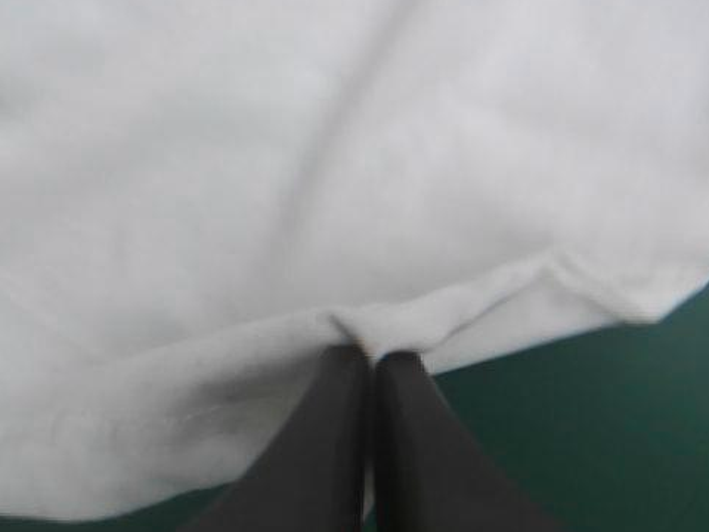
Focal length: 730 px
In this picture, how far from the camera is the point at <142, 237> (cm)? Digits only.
17.7
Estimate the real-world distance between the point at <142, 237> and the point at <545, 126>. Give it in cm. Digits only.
9.8
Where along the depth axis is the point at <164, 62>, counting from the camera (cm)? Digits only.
16.5
